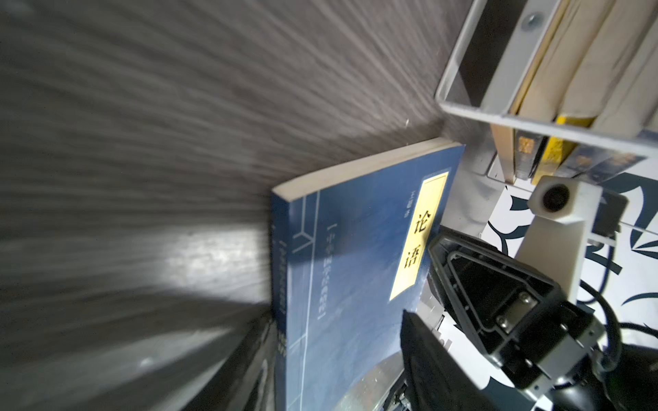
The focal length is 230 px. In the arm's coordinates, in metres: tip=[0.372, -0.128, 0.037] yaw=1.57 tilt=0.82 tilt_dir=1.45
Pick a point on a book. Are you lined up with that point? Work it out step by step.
Book: pixel (357, 214)
Going straight down, the gripper lands at: (323, 316)
Offset right in the picture ≈ 0.021 m
Offset up in the picture ≈ 0.040 m
Picture right, in the arm's axes = (cos(yaw), sin(yaw)) = (cos(1.57), sin(1.57)) = (0.001, 1.000)
Picture up, in the arm's axes = (-sin(yaw), cos(yaw)) = (-1.000, 0.001)
Move = offset right × picture right + offset up × picture up = 0.021 × (0.001, 1.000) + 0.040 × (-1.000, 0.001) = (-0.040, 0.021) m
Target = tip + move = (0.372, -0.128) + (-0.040, 0.021) = (0.332, -0.107) m
Distance to move = √((-0.040)² + 0.021²) = 0.045 m
Lined up (within 0.02 m)? 0.045 ≥ 0.02, so no
